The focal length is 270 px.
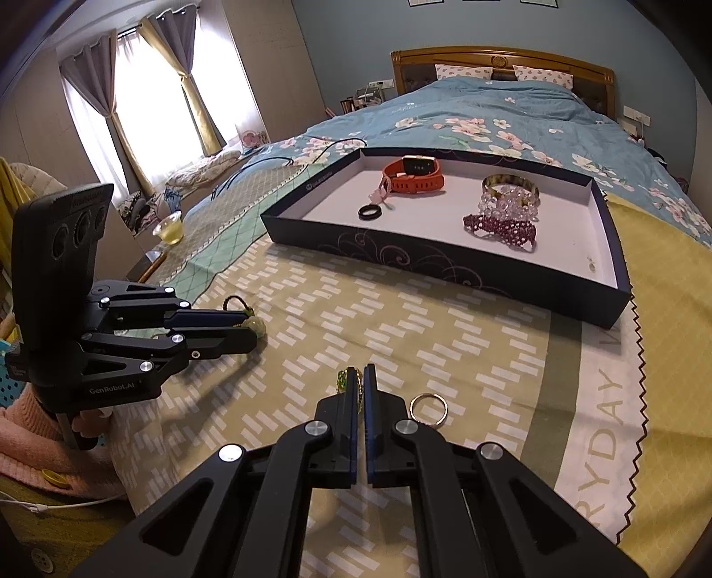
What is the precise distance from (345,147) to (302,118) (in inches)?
80.06

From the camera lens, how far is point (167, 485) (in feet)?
0.36

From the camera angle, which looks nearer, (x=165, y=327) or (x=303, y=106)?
(x=165, y=327)

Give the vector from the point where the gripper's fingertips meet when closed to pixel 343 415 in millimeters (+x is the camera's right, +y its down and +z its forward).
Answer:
(-6, 0, -41)

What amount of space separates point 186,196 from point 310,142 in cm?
134.3

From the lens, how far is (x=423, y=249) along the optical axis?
0.540 ft

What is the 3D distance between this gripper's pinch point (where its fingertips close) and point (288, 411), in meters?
0.04

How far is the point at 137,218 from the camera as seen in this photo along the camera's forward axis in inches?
56.33

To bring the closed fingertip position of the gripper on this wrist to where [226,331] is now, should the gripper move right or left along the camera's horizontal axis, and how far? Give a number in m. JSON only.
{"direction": "left", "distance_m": 0.078}

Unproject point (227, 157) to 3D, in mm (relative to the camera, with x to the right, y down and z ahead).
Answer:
(-1092, -1264, 1848)

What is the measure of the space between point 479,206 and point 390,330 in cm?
14.8

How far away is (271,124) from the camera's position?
200.7cm

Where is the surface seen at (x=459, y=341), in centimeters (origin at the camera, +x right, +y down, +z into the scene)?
(5.6, 1.8, 14.3)

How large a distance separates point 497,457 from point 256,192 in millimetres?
446

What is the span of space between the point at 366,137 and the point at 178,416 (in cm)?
102.0

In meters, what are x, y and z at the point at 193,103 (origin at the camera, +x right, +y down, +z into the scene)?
(-1.448, -1.811, 1.571)

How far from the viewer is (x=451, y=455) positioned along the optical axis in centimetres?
6.4

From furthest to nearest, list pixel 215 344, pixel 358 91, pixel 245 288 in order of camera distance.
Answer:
pixel 358 91
pixel 245 288
pixel 215 344

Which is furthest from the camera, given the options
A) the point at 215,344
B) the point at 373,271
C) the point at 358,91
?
the point at 358,91

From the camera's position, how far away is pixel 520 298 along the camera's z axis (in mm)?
147

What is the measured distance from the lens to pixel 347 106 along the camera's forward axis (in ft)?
6.47

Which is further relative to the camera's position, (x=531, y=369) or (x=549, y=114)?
(x=549, y=114)

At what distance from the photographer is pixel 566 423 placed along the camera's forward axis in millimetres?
95

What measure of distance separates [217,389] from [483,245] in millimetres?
215

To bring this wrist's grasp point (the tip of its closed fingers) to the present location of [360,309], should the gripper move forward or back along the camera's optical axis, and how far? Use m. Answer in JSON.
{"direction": "forward", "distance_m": 0.046}

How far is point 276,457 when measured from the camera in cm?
6.3

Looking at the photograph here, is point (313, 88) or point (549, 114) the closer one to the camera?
point (549, 114)
